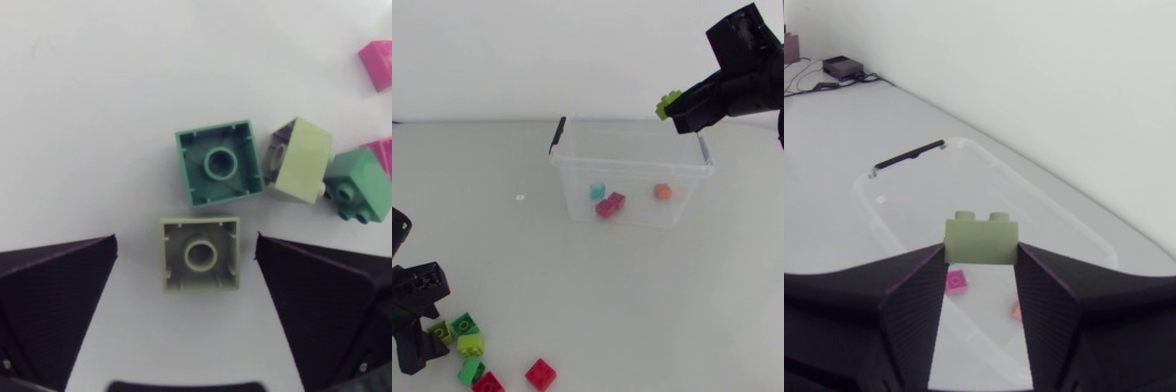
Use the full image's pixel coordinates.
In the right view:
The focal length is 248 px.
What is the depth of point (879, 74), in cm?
92.2
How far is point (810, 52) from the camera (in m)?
1.309
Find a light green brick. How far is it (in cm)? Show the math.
Pixel: (980, 237)
Edge pixels: (944, 236), (1018, 239)
Size in pixels = √((1018 − 944)² + (239 − 236)²) = 74 px
Physical size ≈ 3.1 cm
Distance = focal length × physical size / size in pixels = 248 × 3.1 / 74 = 10.4 cm
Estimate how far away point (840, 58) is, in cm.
92.6
